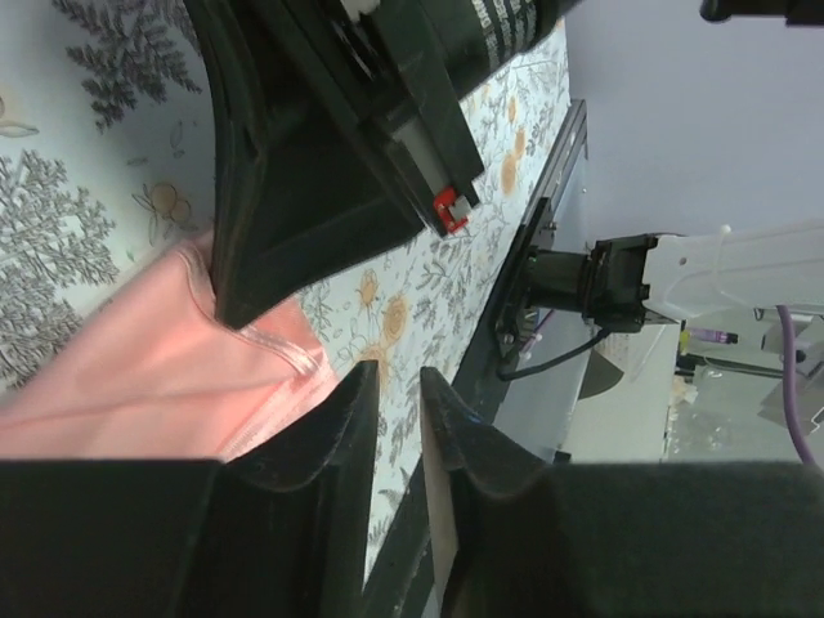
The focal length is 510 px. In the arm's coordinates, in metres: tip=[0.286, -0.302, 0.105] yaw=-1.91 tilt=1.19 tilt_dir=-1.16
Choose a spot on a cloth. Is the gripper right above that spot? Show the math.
Cloth: pixel (152, 380)
Spot straight below the gripper: (200, 339)
Offset right in the picture ≈ -0.027 m
Offset up in the picture ≈ -0.006 m
Picture right, in the arm's axes = (cos(yaw), sin(yaw)) = (cos(-1.91), sin(-1.91)) = (-0.333, -0.943)
Picture up, in the arm's axes = (-sin(yaw), cos(yaw)) = (0.943, -0.333)
Move = offset right * picture right + offset up * picture up = -0.027 * (-0.333, -0.943) + (-0.006) * (0.943, -0.333) = (0.003, 0.027) m
Target = tip + move = (0.286, -0.302) + (0.003, 0.027) = (0.289, -0.275) m
Distance to move = sqrt(0.003^2 + 0.027^2) = 0.027 m
Lined up (within 0.02 m)? 0.027 >= 0.02, so no
